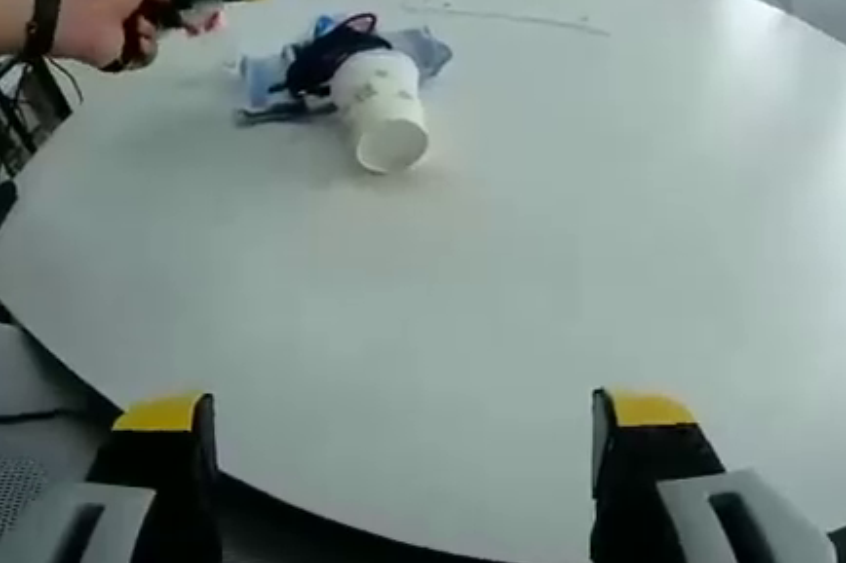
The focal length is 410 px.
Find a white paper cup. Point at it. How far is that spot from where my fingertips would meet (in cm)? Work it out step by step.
Where the fingertips would meet: at (434, 391), depth ≈ 12.8 cm
White paper cup: at (379, 82), depth ≈ 28.7 cm
Forward = object depth − fingertip depth = 28.7 − 12.8 = 15.9 cm
Right of the fingertips ≈ -2.7 cm
Down from the fingertips ≈ -15.7 cm
Distance = √(forward² + right² + down²) = √(15.9² + (-2.7)² + (-15.7)²) = 22.5 cm
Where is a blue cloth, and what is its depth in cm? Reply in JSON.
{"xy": [418, 43], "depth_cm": 40.4}
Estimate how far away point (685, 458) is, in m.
0.07
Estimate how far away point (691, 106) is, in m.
0.34
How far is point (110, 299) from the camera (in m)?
0.25
